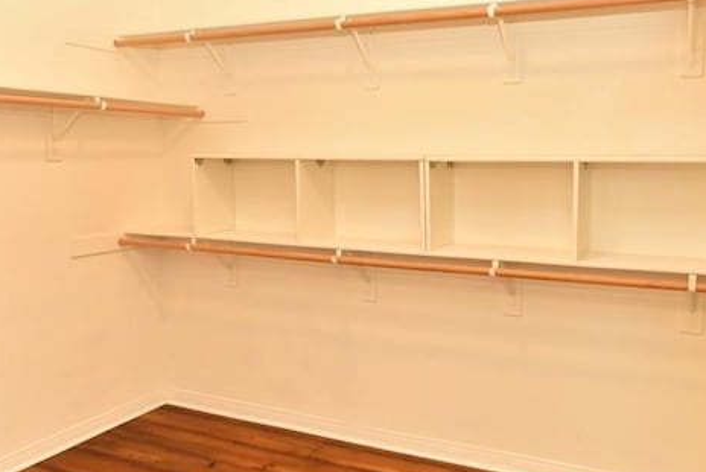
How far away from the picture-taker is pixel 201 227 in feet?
10.2

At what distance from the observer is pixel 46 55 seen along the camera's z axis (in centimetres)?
290

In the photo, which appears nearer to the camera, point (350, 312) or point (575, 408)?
point (575, 408)

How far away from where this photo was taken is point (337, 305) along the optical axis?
3.03 metres

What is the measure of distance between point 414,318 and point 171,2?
2.05 meters

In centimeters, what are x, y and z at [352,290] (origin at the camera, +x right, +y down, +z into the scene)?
(0, 25, 298)

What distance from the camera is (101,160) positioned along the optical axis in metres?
3.15

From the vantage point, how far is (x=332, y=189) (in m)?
2.95

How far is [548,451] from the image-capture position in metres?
2.61

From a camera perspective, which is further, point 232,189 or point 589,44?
point 232,189

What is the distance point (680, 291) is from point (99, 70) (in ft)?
9.12

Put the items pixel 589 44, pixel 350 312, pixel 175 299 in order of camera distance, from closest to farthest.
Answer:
pixel 589 44, pixel 350 312, pixel 175 299

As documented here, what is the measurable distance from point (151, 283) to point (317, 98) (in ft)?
4.56

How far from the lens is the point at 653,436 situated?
2400 mm

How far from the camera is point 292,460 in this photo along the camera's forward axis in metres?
2.90

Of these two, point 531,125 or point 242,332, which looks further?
point 242,332

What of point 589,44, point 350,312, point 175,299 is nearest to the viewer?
point 589,44

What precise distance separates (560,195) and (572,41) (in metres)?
0.60

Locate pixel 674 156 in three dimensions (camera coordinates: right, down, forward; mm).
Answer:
(1108, -274, 2071)

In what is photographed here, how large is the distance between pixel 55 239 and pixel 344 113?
4.69ft

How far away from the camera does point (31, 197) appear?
2.85 meters

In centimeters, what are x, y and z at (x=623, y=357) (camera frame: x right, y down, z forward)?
(106, 48, 242)

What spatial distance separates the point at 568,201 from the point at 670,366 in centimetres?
73
